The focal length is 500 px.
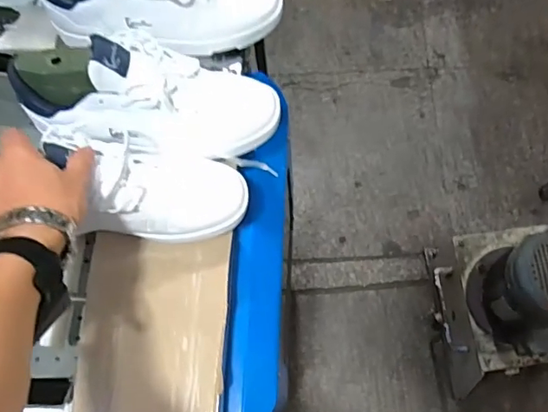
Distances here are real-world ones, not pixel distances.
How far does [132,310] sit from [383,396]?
0.873 m

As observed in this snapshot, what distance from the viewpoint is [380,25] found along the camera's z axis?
1.639 meters

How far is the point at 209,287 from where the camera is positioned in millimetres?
587

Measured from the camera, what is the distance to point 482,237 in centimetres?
112.2

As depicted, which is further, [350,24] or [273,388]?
[350,24]

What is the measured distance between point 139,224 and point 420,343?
0.968 metres

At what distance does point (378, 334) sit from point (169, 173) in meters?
0.907

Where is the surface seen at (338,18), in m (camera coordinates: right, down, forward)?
(0.210, -0.580, 1.653)

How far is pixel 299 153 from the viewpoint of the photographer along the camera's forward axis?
1.493 m

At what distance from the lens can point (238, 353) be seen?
0.618m

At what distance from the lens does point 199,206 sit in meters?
0.575

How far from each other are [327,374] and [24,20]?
0.979 meters

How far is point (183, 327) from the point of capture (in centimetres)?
57.1

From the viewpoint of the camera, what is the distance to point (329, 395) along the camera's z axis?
4.057ft

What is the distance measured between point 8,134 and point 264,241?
0.317 metres

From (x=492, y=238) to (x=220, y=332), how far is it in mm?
789

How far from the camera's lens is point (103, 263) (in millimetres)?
604

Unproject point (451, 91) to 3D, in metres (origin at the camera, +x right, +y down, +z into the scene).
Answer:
(0.544, -0.341, 1.538)

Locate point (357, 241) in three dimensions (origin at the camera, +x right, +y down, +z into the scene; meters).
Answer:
(0.236, 0.103, 1.389)

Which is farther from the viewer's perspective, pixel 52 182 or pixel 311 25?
pixel 311 25

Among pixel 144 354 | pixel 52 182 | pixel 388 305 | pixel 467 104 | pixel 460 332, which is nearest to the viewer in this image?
pixel 52 182

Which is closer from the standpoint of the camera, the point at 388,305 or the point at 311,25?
the point at 388,305

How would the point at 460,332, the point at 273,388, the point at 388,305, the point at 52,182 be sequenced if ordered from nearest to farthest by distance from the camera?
1. the point at 52,182
2. the point at 273,388
3. the point at 460,332
4. the point at 388,305
